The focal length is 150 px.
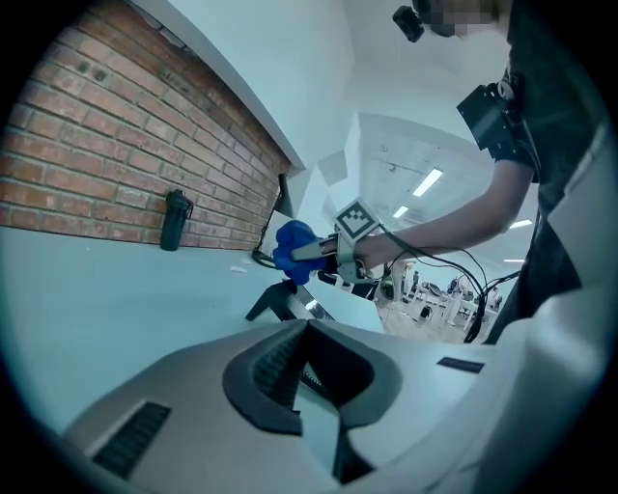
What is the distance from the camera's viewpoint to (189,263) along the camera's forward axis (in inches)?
15.67

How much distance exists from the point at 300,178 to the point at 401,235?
887mm

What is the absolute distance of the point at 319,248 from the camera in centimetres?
28.4

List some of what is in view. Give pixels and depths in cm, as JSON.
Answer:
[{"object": "cloth", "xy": [286, 260], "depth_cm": 30.6}, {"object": "telephone", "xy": [288, 301], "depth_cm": 25.2}]

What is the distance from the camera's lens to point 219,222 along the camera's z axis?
0.64 meters

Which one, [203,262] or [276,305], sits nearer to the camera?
[276,305]

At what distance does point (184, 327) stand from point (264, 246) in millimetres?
844

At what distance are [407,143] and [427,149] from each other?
0.42m

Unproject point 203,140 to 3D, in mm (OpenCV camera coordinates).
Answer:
(-412, -413, 419)

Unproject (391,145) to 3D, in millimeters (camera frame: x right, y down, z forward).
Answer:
(1730, -2118, 2453)

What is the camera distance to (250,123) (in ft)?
1.85

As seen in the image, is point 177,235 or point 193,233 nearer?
point 177,235

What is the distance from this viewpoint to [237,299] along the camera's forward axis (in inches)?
13.29

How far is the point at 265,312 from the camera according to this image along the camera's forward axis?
0.842 feet

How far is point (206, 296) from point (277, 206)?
1.836 feet

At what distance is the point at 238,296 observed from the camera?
354 mm

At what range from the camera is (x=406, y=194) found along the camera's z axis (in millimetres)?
3957

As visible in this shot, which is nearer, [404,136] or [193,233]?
[193,233]
